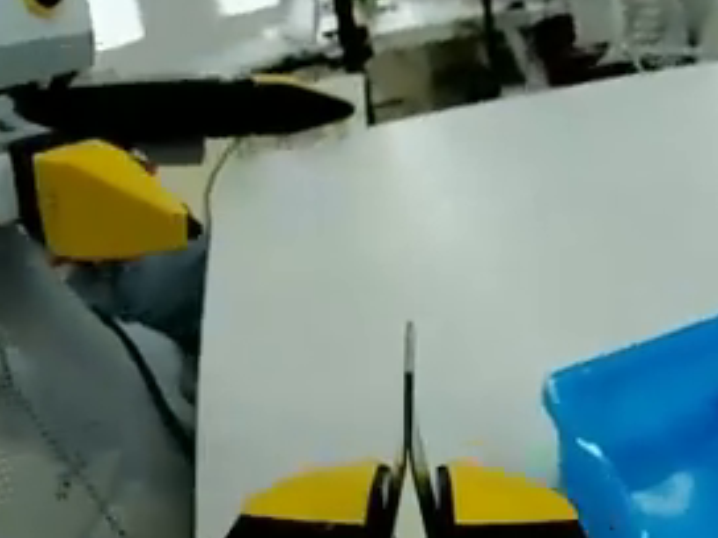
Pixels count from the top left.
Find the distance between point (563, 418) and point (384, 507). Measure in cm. About 11.1 centimeters, straight-line.
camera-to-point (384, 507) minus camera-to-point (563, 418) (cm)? Something like -8.9 centimeters.
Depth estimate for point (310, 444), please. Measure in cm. Roughly 26.5 centimeters from the viewpoint.
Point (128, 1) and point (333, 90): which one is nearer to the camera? The nearer one is point (333, 90).
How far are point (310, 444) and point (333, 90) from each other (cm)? Just about 48.9 centimeters.
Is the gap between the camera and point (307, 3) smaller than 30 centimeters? No.
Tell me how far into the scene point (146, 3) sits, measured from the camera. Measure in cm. Close to 368.0 centimeters.
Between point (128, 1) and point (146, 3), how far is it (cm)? Around 15.4 centimeters, point to point.
